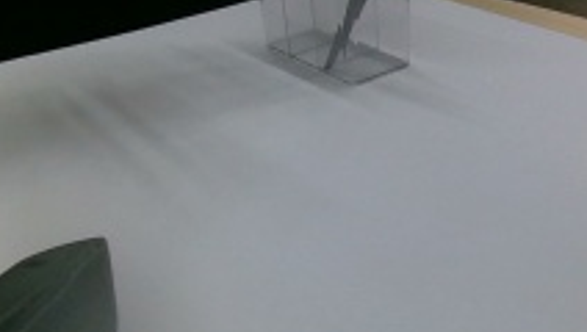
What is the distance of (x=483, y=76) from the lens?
0.43 meters

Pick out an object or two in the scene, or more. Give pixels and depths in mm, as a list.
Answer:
- holder (305,1): 449 mm

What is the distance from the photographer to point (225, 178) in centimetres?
35.4

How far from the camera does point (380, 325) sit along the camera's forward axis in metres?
0.24

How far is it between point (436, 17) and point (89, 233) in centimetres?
36.5

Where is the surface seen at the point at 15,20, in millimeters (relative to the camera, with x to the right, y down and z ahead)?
(-380, -198, 887)

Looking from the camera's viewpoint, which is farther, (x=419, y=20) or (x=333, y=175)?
(x=419, y=20)

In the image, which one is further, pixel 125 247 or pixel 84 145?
pixel 84 145

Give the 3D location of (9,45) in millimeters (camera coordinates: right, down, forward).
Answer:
(-394, -166, 901)

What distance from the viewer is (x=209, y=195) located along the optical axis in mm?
341

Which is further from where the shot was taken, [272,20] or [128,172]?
[272,20]

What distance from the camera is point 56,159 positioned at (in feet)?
1.32

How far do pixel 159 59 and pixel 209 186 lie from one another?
0.23m

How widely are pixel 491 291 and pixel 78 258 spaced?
7.92 inches

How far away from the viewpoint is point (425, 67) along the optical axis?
0.46 m

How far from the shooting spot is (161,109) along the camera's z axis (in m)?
0.45

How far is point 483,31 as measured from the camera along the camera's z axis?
0.51 metres

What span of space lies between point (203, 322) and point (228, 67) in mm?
293
